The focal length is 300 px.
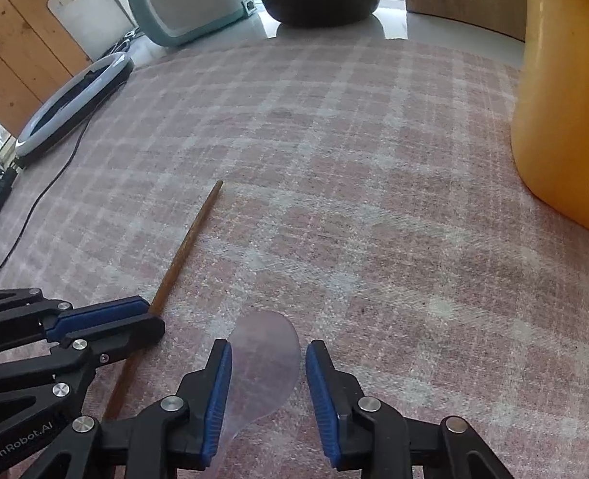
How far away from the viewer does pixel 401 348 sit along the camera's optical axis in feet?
0.384

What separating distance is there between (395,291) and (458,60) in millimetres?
242

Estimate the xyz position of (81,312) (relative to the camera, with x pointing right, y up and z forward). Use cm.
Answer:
(-10.4, -3.4, 11.6)

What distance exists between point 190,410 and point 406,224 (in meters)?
0.128

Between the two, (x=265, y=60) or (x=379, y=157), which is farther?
(x=265, y=60)

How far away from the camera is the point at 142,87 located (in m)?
0.311

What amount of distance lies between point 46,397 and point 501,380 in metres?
0.183

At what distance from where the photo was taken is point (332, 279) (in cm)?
13.9

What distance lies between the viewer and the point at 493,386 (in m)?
0.098

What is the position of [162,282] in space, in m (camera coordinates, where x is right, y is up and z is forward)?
(-0.075, -0.024, 0.156)

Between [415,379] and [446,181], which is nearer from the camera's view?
[415,379]

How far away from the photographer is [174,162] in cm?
20.8

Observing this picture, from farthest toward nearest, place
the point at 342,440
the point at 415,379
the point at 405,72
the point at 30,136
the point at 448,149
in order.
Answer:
the point at 30,136 > the point at 405,72 > the point at 448,149 > the point at 415,379 > the point at 342,440

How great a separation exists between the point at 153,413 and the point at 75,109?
415mm

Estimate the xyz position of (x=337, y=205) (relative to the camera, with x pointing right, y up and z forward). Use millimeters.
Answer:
(23, 19, 159)

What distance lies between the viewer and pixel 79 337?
101mm

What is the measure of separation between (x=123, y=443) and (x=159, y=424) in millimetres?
13

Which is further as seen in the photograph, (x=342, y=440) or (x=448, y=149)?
(x=448, y=149)

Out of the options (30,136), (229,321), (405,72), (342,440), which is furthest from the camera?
(30,136)

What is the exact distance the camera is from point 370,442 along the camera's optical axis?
6.3cm

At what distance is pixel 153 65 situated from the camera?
0.347 metres

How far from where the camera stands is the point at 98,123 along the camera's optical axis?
0.296 meters

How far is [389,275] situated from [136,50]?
61.5cm
